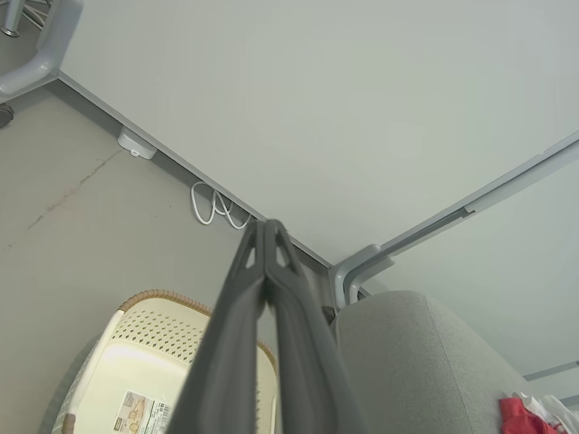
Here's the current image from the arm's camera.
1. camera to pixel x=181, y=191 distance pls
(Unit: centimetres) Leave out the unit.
78.4
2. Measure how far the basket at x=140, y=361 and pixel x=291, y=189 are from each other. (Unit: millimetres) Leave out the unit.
518
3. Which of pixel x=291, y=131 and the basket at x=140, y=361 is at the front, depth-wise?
basket at x=140, y=361
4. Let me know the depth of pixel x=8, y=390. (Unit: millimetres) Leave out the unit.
348
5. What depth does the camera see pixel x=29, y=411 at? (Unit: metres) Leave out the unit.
0.353
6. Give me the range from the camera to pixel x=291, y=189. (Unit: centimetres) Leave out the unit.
79.9
